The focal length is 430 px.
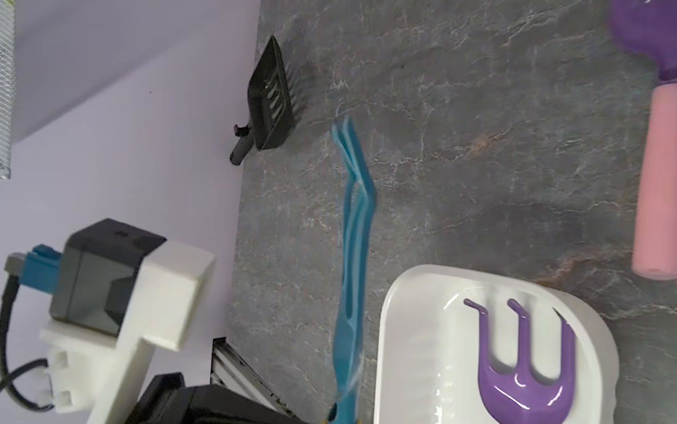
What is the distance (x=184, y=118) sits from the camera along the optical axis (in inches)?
24.89

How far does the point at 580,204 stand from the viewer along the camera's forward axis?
28.7 centimetres

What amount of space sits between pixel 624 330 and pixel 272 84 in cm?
45.6

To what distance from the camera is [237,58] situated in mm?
658

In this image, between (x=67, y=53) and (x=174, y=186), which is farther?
(x=174, y=186)

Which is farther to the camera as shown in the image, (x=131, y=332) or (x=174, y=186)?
(x=174, y=186)

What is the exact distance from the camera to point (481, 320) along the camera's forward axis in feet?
1.07

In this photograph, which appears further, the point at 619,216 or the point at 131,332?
the point at 619,216

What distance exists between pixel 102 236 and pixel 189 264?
32 mm

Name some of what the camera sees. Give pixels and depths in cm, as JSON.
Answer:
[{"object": "box", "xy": [598, 397], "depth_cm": 21.2}]

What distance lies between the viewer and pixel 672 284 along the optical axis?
24.5 cm

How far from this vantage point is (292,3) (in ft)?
1.88

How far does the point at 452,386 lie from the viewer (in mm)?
350

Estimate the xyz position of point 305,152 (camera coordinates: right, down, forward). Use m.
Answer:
(-0.039, -0.066, 0.539)

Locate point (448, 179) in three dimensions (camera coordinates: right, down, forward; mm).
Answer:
(96, -25, 372)

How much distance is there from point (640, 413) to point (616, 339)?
1.67 inches

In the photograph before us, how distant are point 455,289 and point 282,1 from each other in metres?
0.44

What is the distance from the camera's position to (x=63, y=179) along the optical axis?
56.3cm
